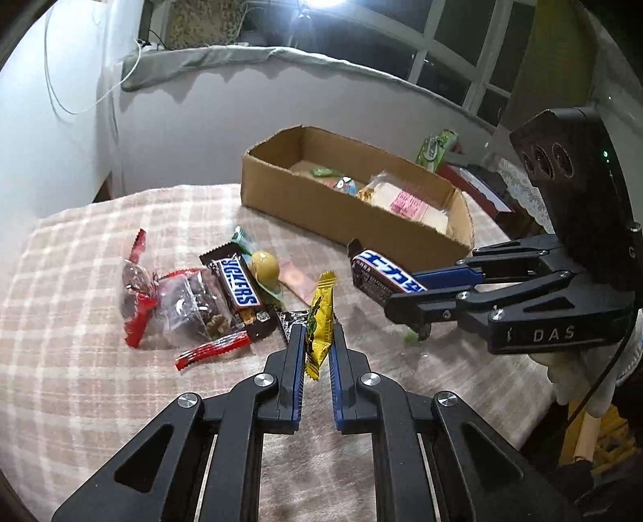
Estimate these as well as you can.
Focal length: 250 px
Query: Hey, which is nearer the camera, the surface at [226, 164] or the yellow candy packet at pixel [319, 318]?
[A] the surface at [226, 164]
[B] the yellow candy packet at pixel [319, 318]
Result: [B]
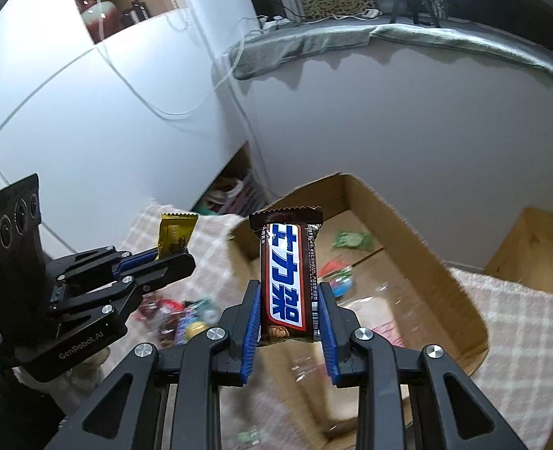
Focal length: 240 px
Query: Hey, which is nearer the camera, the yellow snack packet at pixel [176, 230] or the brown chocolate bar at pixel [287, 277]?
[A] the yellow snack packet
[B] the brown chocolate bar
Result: [B]
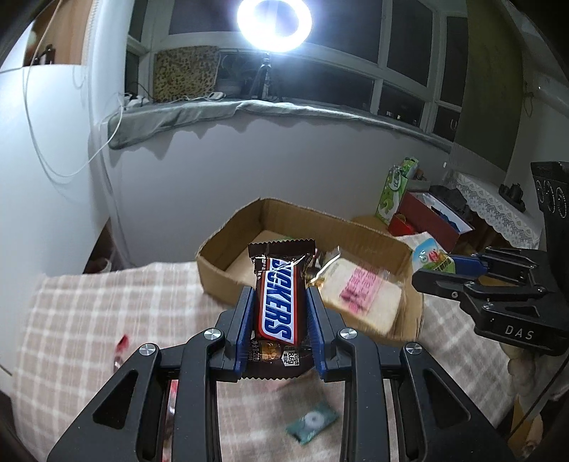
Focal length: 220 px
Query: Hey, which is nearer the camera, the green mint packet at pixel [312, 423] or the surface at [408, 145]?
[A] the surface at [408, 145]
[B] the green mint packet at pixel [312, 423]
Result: [B]
